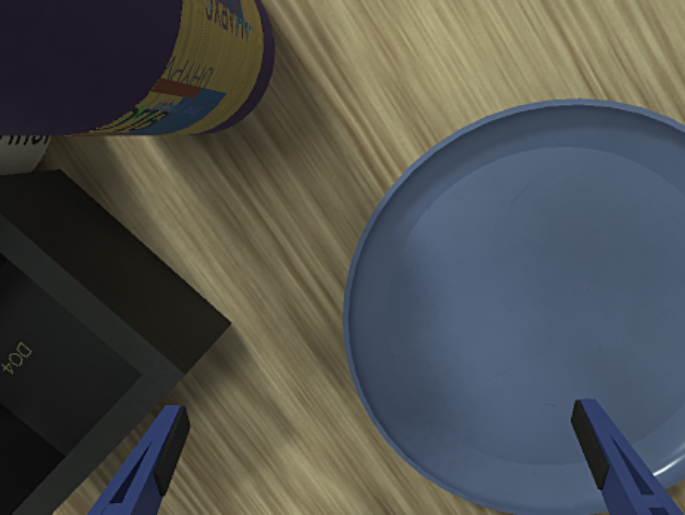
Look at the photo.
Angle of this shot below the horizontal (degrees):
76 degrees
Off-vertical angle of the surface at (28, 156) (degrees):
0 degrees
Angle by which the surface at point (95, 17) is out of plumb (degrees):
29 degrees
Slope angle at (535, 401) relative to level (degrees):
0 degrees
